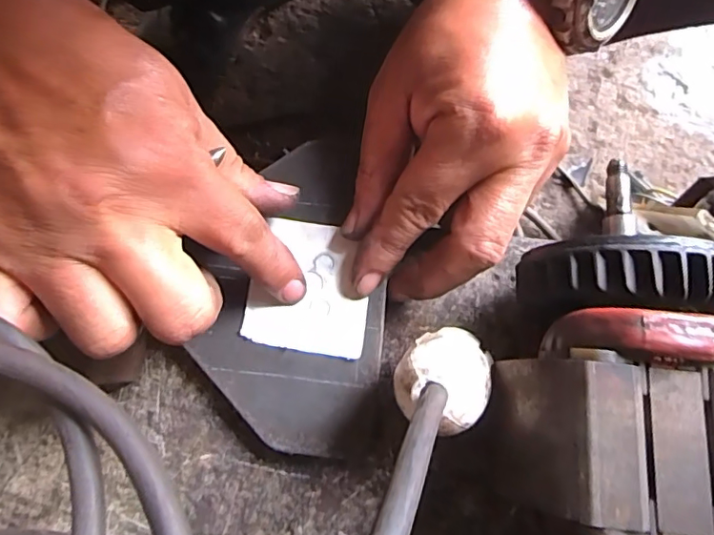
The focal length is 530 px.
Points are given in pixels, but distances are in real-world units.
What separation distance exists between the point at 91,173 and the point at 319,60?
1.614 ft

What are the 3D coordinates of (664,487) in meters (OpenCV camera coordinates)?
(0.090, 0.064, 0.165)

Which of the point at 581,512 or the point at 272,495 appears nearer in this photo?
the point at 581,512

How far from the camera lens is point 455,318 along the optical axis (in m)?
0.25

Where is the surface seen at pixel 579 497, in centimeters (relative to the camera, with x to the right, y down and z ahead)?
(6.6, 6.8, 16.6)

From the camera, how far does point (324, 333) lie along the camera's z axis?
0.790 feet

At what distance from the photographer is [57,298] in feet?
0.55

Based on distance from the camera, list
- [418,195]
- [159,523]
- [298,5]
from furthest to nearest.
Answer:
1. [298,5]
2. [418,195]
3. [159,523]

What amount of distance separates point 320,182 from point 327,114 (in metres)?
0.37

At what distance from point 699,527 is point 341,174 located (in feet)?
0.60

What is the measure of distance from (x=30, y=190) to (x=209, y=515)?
15.9cm

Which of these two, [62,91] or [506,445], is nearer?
[62,91]

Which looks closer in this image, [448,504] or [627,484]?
[627,484]

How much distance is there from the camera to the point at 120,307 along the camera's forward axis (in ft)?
0.57

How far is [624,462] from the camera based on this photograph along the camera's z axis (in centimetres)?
16.5

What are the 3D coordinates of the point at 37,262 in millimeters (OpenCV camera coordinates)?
(-102, -2, 165)

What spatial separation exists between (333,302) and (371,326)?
0.067 feet

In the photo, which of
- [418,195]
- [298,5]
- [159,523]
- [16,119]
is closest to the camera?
[159,523]

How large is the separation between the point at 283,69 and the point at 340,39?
7.9 centimetres

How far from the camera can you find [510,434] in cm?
19.0

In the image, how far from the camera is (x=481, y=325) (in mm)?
254

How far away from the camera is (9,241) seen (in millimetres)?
164

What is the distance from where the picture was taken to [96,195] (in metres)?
0.16
